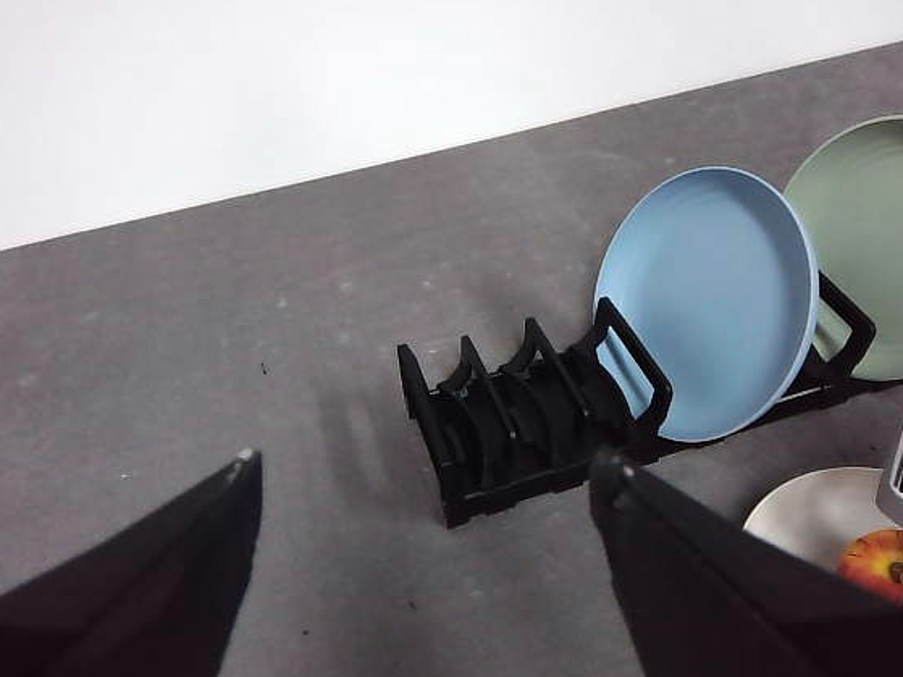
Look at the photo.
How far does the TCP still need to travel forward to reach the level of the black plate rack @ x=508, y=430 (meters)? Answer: 0.330 meters
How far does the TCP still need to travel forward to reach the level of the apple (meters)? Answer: 0.234 meters
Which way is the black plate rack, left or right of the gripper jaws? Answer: right
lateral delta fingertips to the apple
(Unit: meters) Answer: 0.264 meters right
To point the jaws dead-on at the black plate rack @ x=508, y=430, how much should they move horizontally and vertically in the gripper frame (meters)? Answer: 0.054 meters right; 0.171 meters down
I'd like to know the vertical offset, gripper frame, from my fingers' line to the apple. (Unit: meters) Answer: 0.204 meters down
